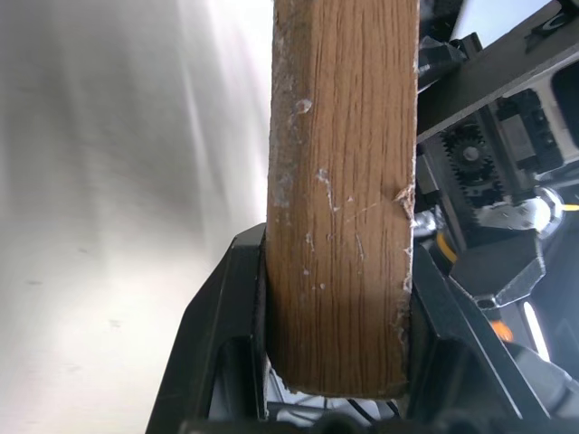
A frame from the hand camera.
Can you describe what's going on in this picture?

A piece of brown wood is held between the two black fingers of a gripper, seen close up. To the left is a pale, blurry surface, and to the right is dark machinery with metal parts and what looks like a toothed gear.

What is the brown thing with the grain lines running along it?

A piece of wood

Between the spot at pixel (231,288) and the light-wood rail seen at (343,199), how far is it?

roughly 26 millimeters

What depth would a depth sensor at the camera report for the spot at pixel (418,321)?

roughly 63 millimeters

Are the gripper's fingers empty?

No, they are holding something.

